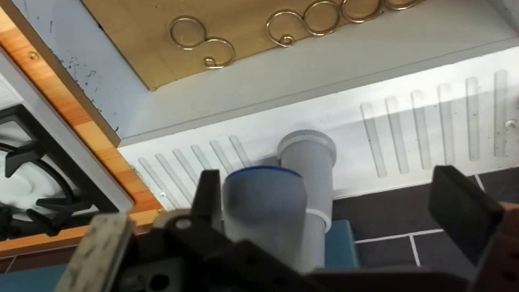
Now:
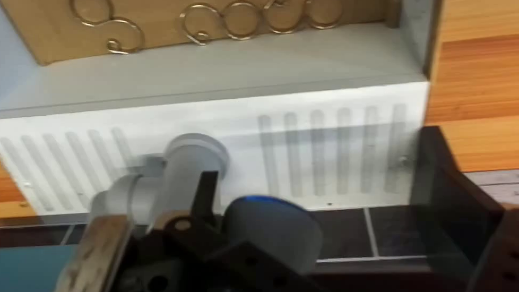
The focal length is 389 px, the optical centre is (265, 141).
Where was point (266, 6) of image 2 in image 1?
[344, 0]
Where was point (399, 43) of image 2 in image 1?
[486, 9]
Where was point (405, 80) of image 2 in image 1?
[503, 47]
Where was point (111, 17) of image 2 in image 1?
[205, 38]
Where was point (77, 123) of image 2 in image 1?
[199, 137]
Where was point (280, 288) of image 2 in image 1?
on the gripper
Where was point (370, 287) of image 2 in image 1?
on the gripper
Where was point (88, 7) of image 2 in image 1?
[185, 33]
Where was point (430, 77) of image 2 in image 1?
out of view
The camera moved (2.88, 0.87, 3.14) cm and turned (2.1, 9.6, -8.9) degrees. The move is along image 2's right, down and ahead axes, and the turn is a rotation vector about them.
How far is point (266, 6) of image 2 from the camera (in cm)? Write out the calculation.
Same point in image 1: (344, 0)
Lens distortion: small
With the camera's turn undone = (344, 0) rotated by (-2.1, -9.6, 8.9) degrees = (296, 27)
Parallax in x = 296 - 266 = 30 px
Pixels from centre = 296 - 265 = 31 px
Depth = (focal length · move right - pixels from centre · move ahead) / parallax = (389 · 2.88 - 31 · 3.14) / 30 = (1120.32 - 97.34) / 30 = 1022.98 / 30 = 34.1 cm
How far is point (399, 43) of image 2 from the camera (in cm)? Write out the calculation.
Same point in image 1: (486, 9)
Lens distortion: small
With the camera's turn undone = (486, 9) rotated by (-2.1, -9.6, 8.9) degrees = (420, 62)
Parallax in x = 420 - 399 = 21 px
Pixels from centre = 420 - 265 = 155 px
Depth = (focal length · move right - pixels from centre · move ahead) / parallax = (389 · 2.88 - 155 · 3.14) / 21 = (1120.32 - 486.7) / 21 = 633.62 / 21 = 30.2 cm
